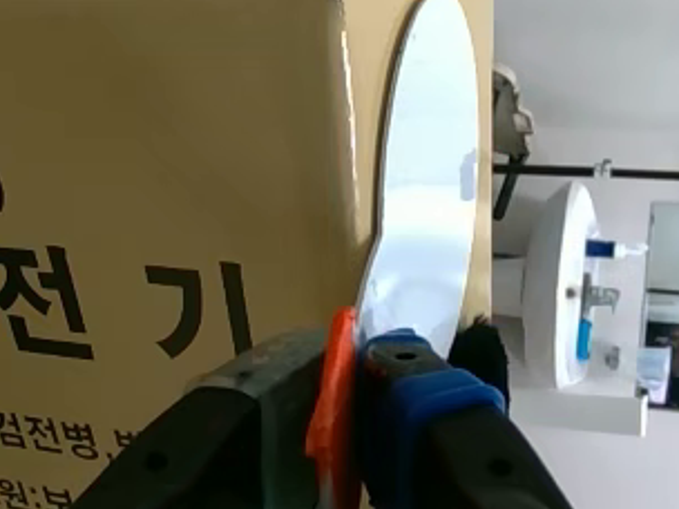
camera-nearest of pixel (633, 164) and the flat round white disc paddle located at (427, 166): flat round white disc paddle located at (427, 166)
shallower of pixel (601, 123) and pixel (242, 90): pixel (242, 90)
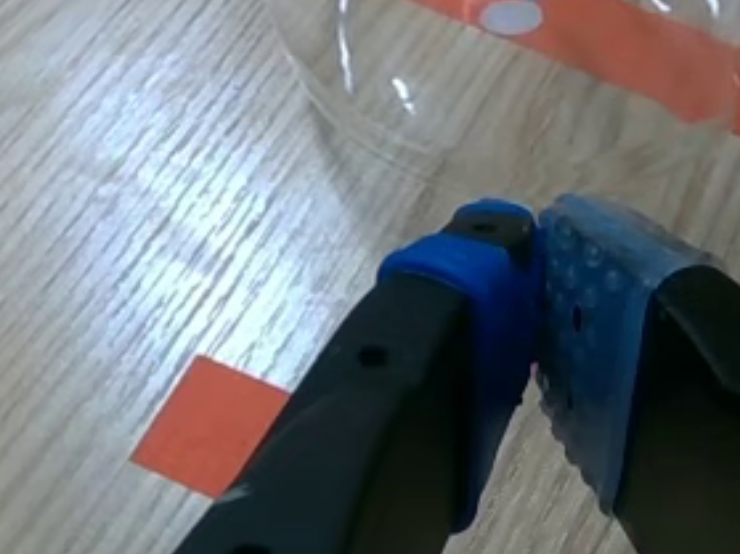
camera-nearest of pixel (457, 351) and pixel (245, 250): pixel (457, 351)
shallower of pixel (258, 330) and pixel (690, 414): pixel (690, 414)
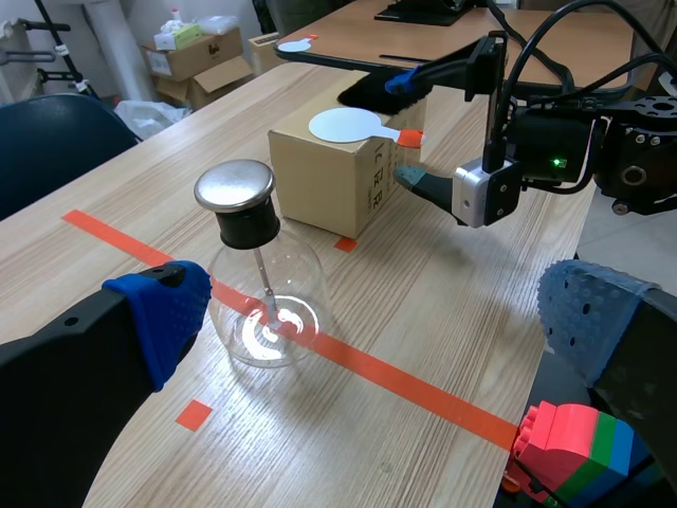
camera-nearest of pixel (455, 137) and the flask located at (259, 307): flask located at (259, 307)
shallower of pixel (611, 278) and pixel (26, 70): pixel (611, 278)
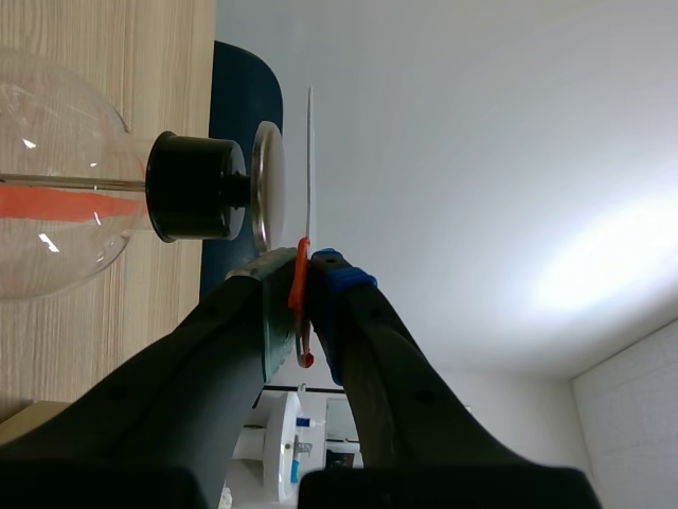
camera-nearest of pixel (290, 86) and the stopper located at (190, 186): stopper located at (190, 186)
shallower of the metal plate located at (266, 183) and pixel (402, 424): pixel (402, 424)
